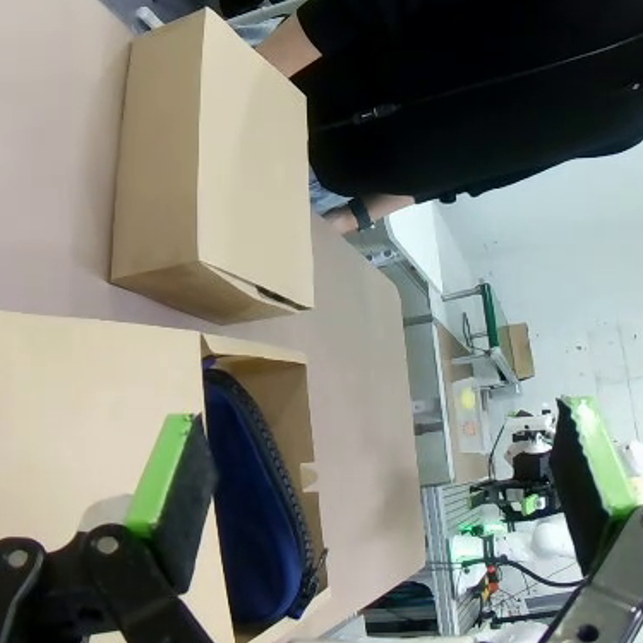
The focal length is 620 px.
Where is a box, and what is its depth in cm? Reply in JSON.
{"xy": [211, 242], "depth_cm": 45.0}
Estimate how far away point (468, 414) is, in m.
2.35
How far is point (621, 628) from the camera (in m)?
0.07
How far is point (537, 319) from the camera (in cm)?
378.5
